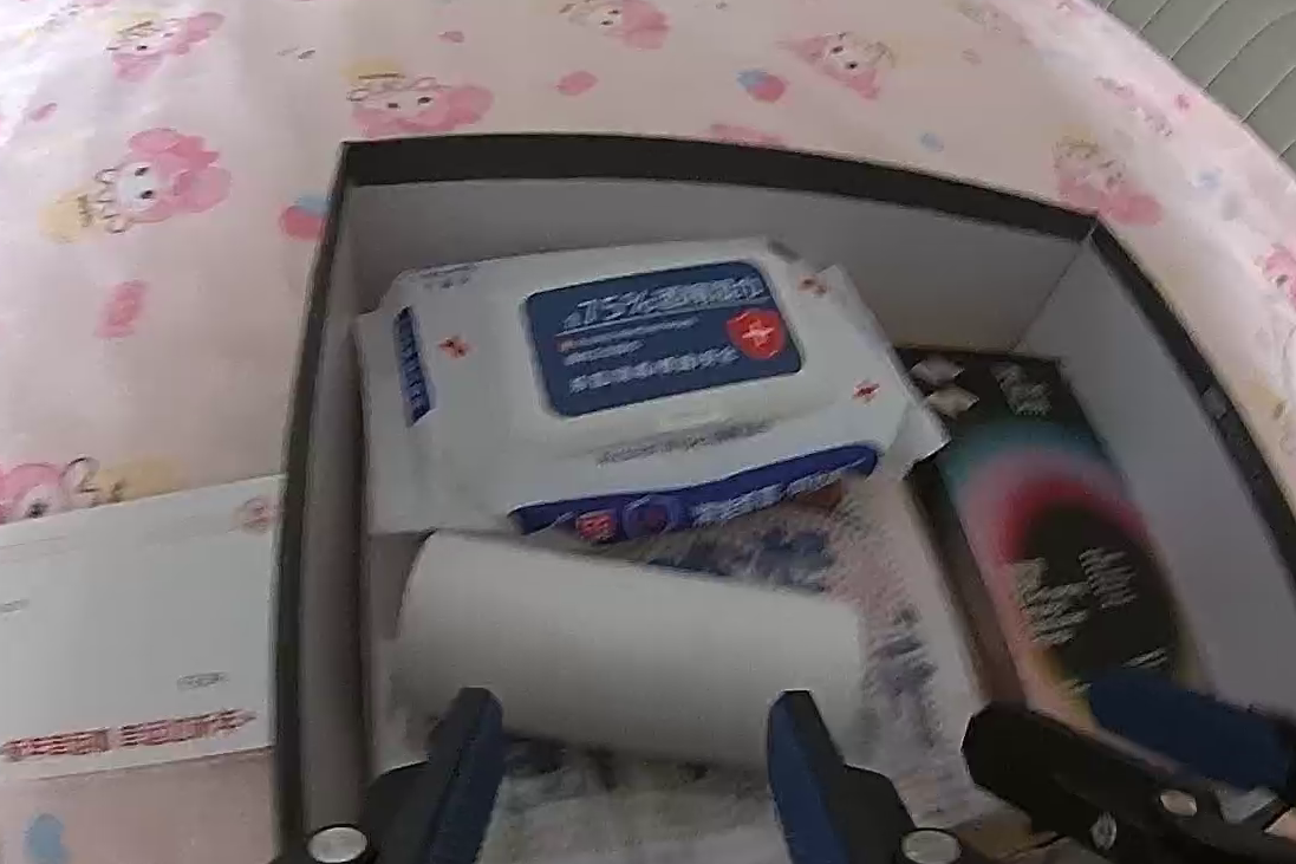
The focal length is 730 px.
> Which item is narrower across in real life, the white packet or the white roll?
white roll
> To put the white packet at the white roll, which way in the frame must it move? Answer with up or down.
down
